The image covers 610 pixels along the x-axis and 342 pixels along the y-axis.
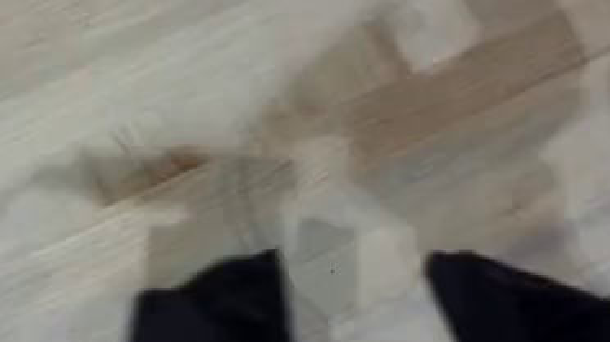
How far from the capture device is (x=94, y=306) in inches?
14.99

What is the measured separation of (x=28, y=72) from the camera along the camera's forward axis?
15.10 inches

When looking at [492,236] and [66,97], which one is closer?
[66,97]

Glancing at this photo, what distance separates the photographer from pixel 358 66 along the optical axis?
441 mm

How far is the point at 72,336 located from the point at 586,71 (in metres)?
0.417

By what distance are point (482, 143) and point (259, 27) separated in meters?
0.182

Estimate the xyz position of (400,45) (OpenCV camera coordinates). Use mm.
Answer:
(66, -89, 450)

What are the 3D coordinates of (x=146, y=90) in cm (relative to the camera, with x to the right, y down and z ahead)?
(-10.8, -5.5, 40.2)

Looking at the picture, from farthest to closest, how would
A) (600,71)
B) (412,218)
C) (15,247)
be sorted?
1. (600,71)
2. (412,218)
3. (15,247)

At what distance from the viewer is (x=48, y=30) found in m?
0.389

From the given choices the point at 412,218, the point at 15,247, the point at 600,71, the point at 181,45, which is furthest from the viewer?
the point at 600,71

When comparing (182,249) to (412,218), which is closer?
(182,249)

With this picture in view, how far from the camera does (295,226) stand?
42.0cm

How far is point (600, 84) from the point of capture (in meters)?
0.487

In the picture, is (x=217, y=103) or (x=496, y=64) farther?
(x=496, y=64)

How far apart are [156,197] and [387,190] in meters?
0.164

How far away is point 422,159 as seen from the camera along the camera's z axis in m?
0.447

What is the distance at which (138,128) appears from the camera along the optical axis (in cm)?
39.9

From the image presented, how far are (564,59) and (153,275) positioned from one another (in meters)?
0.340

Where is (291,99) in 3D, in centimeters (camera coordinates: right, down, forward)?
(-1.1, -5.0, 42.7)

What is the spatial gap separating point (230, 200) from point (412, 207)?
13.1 centimetres

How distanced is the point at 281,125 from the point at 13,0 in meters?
0.198

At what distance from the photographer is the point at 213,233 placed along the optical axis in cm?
40.5
